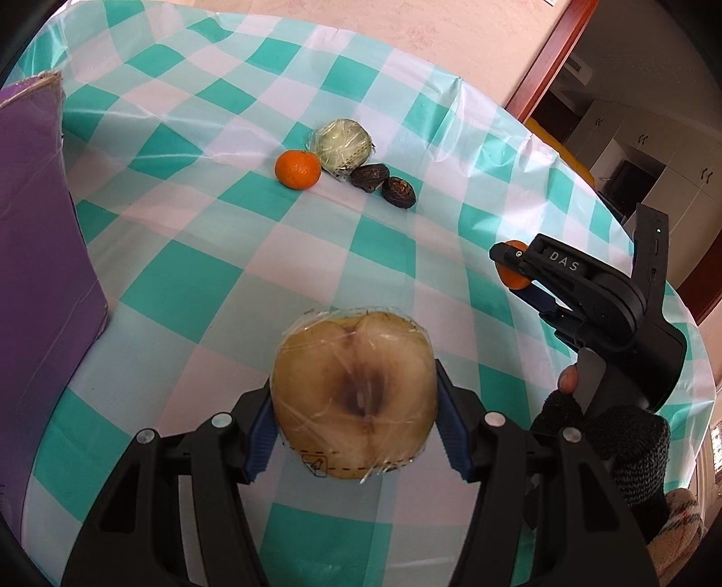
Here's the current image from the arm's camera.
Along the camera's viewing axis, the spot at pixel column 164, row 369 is 10.2 centimetres out.
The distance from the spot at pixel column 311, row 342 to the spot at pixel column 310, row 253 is 10.8 centimetres.
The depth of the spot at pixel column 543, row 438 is 6.7 centimetres.
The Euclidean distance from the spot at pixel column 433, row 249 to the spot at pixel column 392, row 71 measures 23.8 centimetres.
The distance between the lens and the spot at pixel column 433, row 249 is 25.8 centimetres.
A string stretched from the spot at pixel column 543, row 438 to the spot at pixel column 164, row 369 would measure 15.4 centimetres.
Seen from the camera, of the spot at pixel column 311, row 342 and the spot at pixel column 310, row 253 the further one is the spot at pixel column 310, row 253.
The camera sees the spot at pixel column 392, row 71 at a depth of 26.1 centimetres.
